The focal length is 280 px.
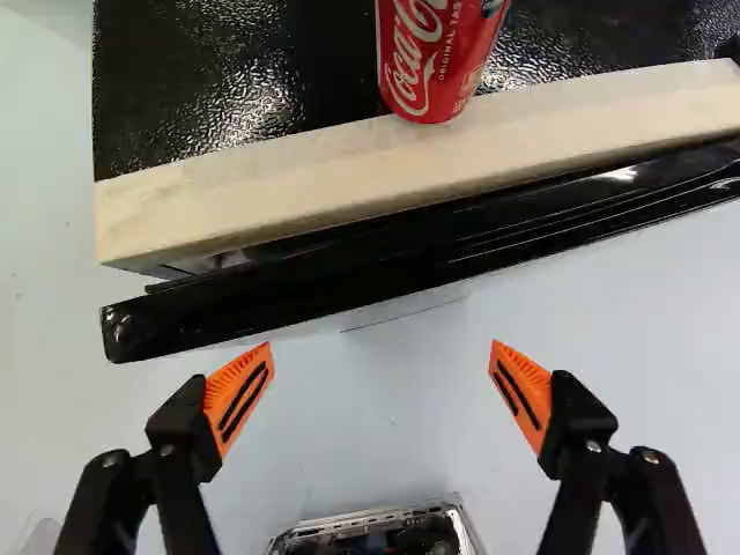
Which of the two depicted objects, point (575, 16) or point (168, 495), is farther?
point (575, 16)

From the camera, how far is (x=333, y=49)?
16.6cm

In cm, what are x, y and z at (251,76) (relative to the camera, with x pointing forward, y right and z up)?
(16.3, -7.7, 12.7)

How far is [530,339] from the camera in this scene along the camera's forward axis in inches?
36.37

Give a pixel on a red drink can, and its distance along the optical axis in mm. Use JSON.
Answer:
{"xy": [428, 58], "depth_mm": 117}

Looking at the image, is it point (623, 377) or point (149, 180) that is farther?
point (623, 377)

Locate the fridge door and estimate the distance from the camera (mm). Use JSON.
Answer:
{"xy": [346, 280], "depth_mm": 150}

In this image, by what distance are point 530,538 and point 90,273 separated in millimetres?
1701

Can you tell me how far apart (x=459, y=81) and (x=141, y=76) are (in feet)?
0.617

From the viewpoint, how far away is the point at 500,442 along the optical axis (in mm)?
873

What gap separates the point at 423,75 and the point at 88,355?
1.316 meters

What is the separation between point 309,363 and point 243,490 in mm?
431

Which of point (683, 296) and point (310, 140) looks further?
point (683, 296)

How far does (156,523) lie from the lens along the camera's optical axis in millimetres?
835

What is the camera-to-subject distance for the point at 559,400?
0.121 m

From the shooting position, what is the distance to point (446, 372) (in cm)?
90.3

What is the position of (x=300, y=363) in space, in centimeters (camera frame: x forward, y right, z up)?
(90.3, -26.2, -24.5)

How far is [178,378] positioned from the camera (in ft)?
2.944

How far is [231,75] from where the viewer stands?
16.3cm
